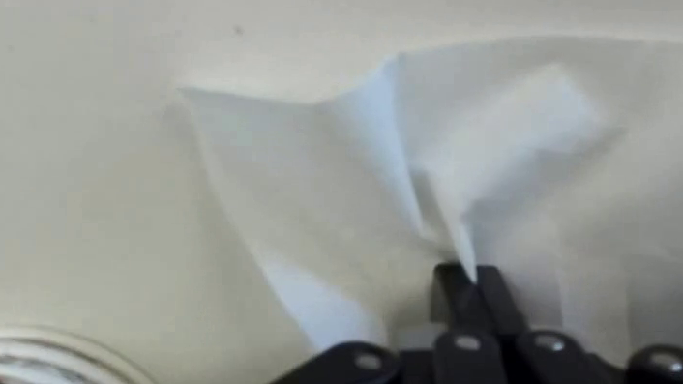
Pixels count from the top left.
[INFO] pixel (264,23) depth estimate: 15.9 cm
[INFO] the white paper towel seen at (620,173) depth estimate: 16.6 cm
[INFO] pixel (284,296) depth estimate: 17.5 cm
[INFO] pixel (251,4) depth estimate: 15.8 cm
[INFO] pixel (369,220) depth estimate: 16.7 cm
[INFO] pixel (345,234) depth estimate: 16.9 cm
